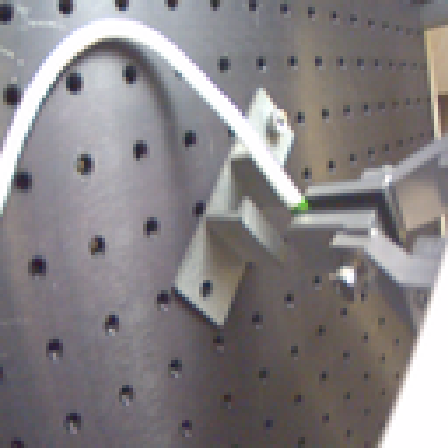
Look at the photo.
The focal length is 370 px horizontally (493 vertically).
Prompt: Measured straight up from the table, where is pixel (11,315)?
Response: It's 0.000 m up.

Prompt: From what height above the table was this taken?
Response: It's 0.141 m up.

